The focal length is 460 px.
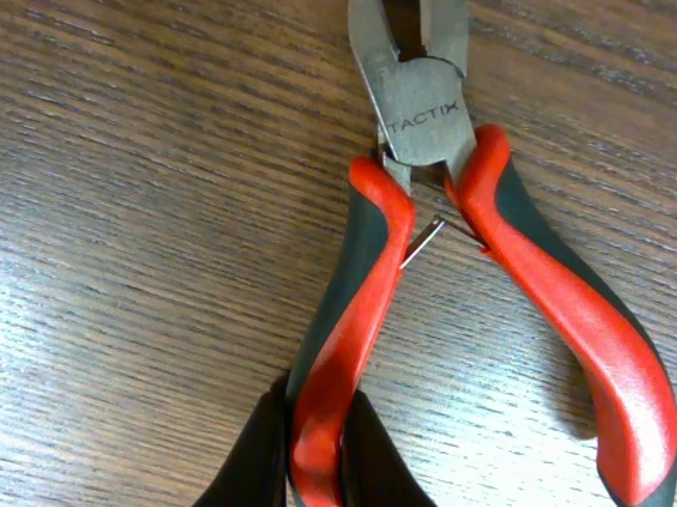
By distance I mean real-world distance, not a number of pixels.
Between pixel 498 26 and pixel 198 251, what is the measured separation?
63 mm

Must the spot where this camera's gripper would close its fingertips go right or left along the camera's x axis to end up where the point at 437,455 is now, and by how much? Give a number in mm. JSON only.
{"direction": "right", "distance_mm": 27}

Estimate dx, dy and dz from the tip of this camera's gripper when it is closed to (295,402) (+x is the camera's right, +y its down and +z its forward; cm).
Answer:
(-0.3, -0.7, -1.2)

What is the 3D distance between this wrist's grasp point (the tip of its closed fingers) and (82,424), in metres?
0.050

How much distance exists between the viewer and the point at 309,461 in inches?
3.16

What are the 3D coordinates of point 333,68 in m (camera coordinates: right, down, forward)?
(-0.001, -0.030, 0.073)

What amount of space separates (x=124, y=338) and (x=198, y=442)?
0.029 meters

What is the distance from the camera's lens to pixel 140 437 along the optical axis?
9.7cm

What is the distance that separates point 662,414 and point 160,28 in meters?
0.110

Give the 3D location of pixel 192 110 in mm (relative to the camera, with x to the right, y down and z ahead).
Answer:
(-24, -24, 75)

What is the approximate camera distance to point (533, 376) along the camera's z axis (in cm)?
9.5

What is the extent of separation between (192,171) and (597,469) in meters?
0.103

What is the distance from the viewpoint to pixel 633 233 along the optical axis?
3.34 inches

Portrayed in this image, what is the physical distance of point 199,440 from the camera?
98 millimetres

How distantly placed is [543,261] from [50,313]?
0.301 feet

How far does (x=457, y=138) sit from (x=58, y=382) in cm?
9.1

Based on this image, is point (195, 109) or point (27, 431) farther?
point (27, 431)

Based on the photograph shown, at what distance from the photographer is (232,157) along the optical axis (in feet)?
0.255

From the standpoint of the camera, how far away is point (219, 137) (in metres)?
0.076

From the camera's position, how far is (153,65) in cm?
7.2

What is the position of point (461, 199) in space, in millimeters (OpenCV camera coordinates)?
(20, -9, 76)

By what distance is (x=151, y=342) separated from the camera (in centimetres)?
8.9

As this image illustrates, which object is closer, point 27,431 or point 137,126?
point 137,126
